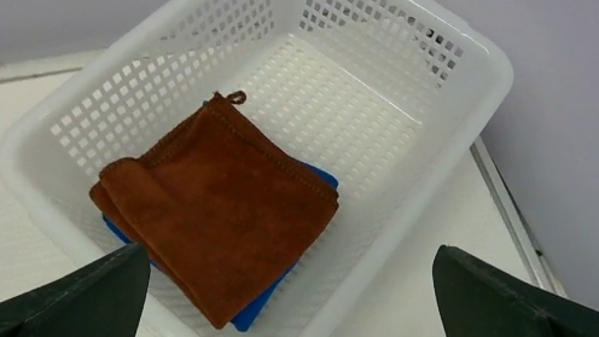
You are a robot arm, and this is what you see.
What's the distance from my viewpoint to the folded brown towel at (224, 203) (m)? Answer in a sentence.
The folded brown towel at (224, 203) is at a depth of 0.378 metres.
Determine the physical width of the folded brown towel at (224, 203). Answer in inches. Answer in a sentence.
In reality, the folded brown towel at (224, 203) is 6.0 inches wide.
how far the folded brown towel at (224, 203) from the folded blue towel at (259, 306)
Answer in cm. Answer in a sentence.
The real-world distance between the folded brown towel at (224, 203) and the folded blue towel at (259, 306) is approximately 8.5 centimetres.
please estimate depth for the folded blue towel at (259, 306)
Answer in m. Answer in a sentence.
The z-distance from the camera to the folded blue towel at (259, 306) is 0.352 metres.
